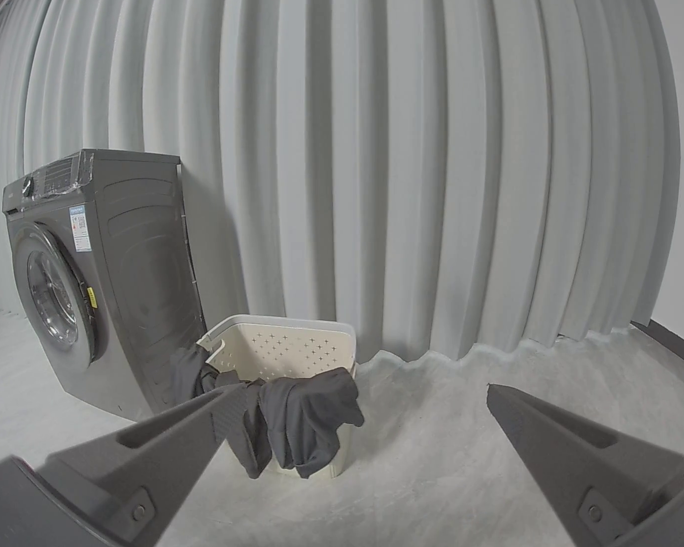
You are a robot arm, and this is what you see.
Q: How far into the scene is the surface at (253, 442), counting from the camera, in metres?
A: 0.442 metres
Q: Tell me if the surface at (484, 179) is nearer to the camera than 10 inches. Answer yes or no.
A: No
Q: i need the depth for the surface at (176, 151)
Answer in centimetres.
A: 84.2 centimetres
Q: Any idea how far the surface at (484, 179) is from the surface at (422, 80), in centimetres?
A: 37.4 centimetres
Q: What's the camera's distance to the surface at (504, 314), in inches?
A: 36.7 inches
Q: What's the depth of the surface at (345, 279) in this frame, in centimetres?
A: 92.2 centimetres
